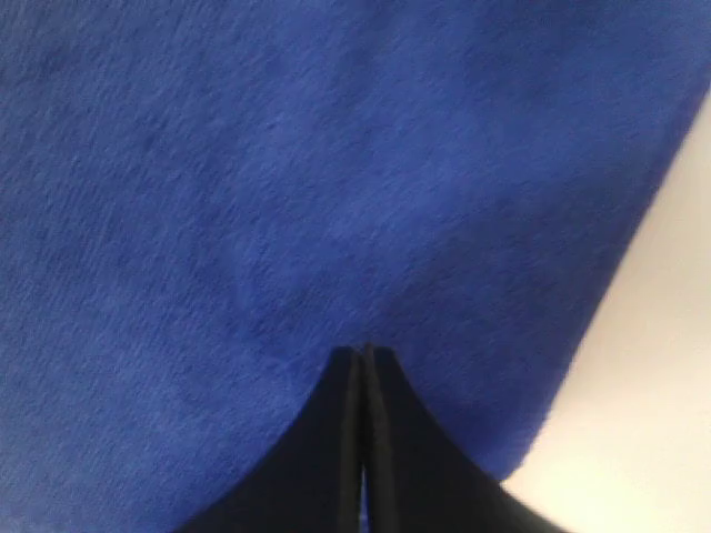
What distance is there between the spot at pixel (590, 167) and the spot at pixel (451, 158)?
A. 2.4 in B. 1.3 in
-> B
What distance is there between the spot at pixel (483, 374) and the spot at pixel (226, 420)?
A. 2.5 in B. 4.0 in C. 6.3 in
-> A
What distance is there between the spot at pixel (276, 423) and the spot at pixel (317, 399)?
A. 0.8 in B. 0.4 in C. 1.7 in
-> C
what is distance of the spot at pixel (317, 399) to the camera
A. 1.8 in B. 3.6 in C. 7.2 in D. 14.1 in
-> B
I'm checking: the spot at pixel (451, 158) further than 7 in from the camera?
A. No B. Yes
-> A
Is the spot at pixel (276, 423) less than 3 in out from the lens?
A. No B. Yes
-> A
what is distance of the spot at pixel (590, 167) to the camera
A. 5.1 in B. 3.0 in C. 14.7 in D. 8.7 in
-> A
